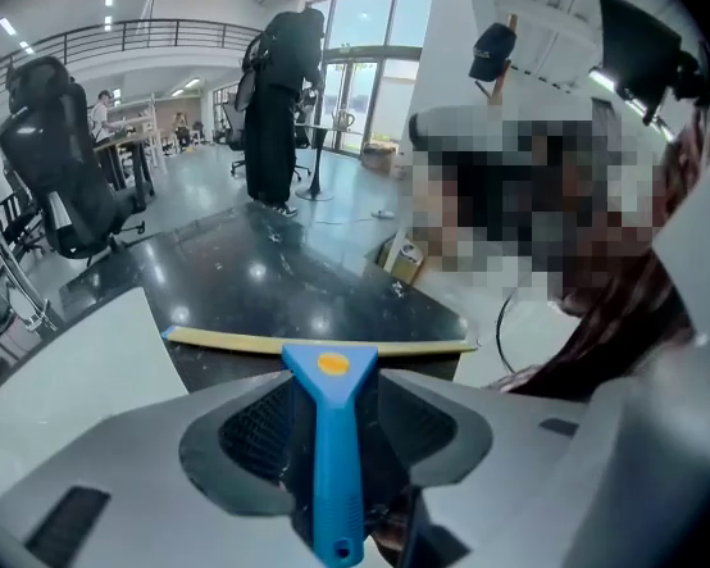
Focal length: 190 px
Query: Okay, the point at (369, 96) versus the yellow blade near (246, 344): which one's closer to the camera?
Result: the yellow blade near (246, 344)
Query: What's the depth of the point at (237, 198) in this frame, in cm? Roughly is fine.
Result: 175 centimeters
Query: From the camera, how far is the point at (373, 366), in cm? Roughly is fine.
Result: 18 centimeters
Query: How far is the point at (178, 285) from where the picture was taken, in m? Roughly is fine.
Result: 0.20 meters
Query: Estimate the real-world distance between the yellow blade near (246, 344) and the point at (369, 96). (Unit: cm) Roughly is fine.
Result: 514 centimeters
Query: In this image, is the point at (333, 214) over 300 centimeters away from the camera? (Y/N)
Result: N
